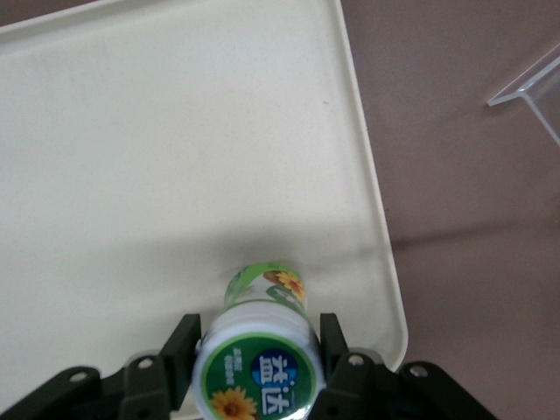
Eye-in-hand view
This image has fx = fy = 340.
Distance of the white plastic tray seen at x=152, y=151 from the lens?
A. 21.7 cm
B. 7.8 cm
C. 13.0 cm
A
